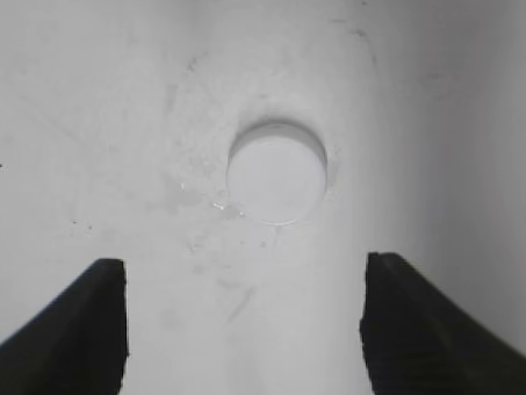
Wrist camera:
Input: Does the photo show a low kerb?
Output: no
